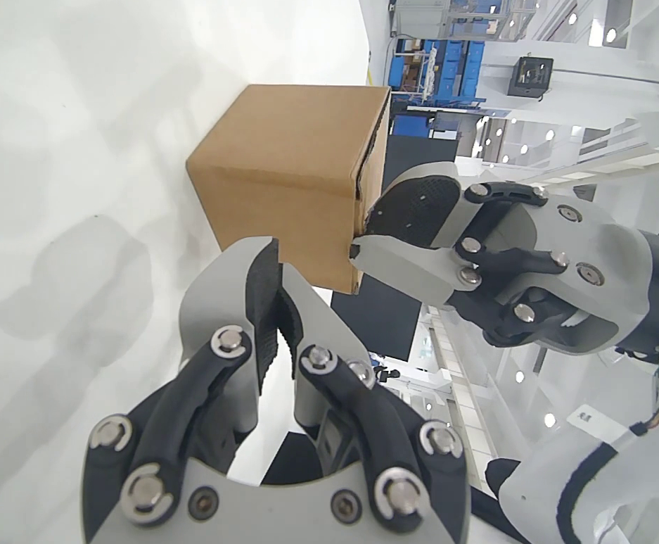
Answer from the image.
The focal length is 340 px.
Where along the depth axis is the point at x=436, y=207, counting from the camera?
0.173 m

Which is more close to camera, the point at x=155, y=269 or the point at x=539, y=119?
the point at x=155, y=269

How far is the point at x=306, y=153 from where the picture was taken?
0.167 m

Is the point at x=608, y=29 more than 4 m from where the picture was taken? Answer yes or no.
yes

